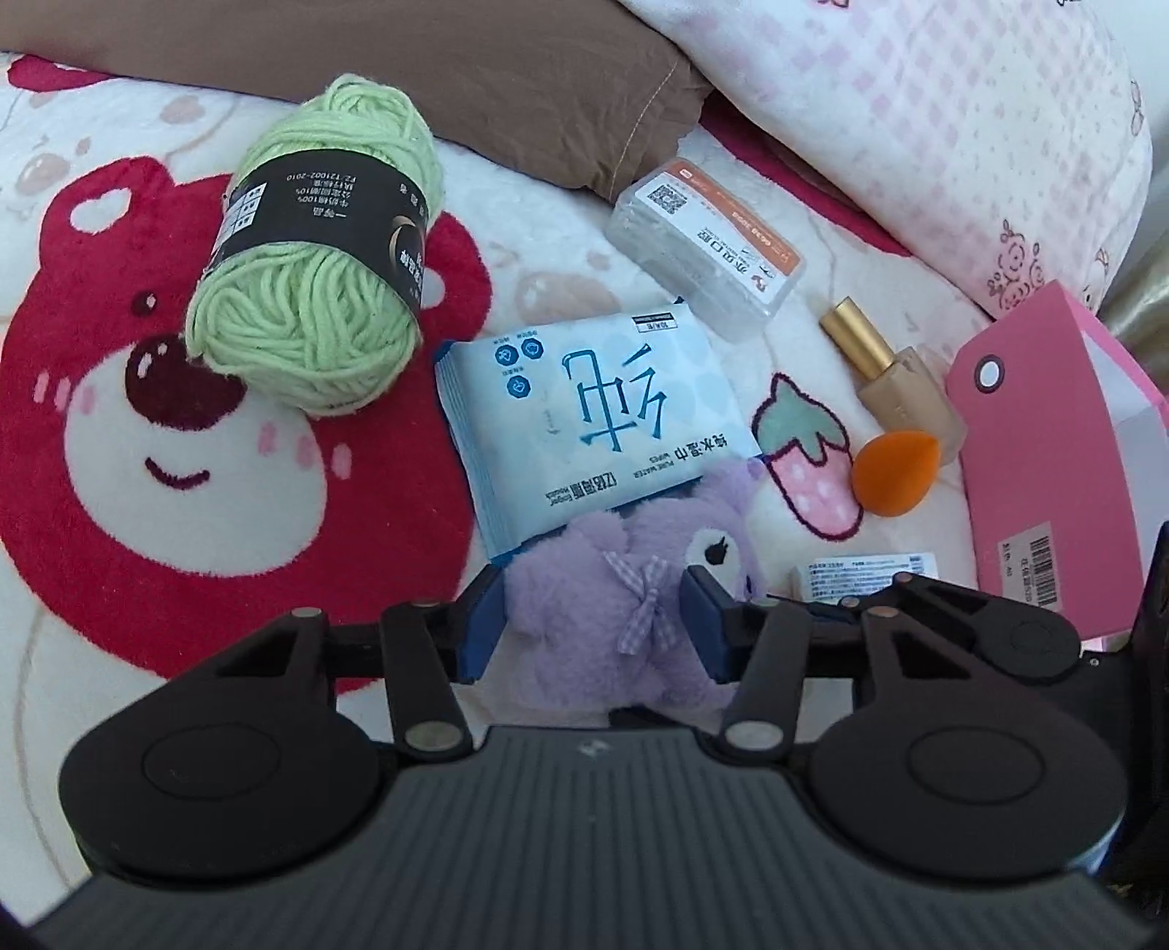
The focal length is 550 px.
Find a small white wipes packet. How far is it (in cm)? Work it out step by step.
Location: (574, 417)
Endpoints: (553, 323), (624, 504)
Size in pixels = sqrt((624 - 553)^2 + (504 - 323)^2) = 194 px
True size: about 7.1 cm
Depth = focal length * true size / size in pixels = 550 * 7.1 / 194 = 20.1 cm
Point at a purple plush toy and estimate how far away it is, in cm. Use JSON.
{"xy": [594, 592], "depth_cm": 14.9}
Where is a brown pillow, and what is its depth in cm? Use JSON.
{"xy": [570, 93], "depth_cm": 23.0}
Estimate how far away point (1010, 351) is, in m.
0.260
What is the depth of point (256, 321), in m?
0.125
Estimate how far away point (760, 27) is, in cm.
20.3
